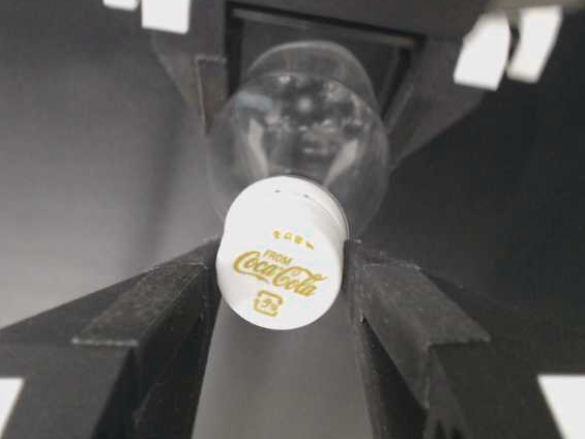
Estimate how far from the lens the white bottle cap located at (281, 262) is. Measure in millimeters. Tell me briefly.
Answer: The white bottle cap located at (281, 262) has a depth from the camera of 158 mm.
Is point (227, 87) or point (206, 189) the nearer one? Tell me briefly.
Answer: Of the two, point (227, 87) and point (206, 189), the one nearest the camera is point (227, 87).
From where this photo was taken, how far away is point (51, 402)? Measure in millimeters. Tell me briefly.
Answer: In camera coordinates, point (51, 402) has a depth of 78 mm.
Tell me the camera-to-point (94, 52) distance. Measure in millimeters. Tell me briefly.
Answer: The camera is separated from point (94, 52) by 349 mm.
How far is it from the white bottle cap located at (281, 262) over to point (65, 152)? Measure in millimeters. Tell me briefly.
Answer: The estimated distance from point (65, 152) to the white bottle cap located at (281, 262) is 249 mm.
